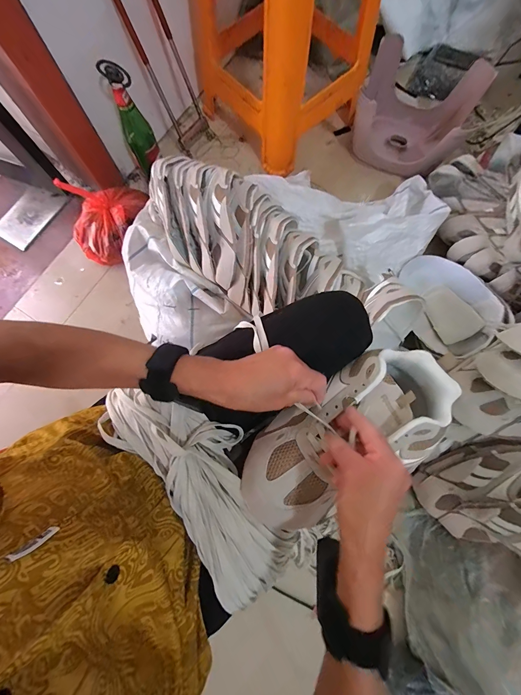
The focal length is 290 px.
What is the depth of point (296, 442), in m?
0.299
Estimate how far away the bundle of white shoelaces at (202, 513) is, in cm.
33.7
